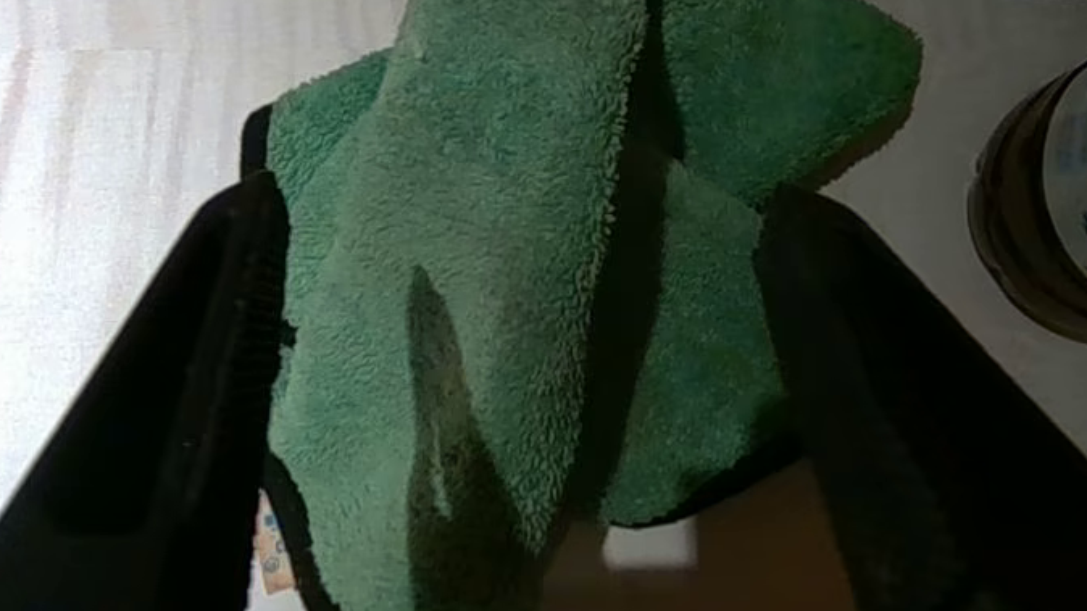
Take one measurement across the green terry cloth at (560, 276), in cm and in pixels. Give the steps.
Physical span ≈ 14.1 cm
Edge pixels: (348, 67), (761, 473)
Span in the image = sqrt((761 - 348)^2 + (473 - 67)^2) = 579 px
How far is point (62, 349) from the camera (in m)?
0.27
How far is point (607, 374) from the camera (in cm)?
23.7
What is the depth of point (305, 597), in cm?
24.7
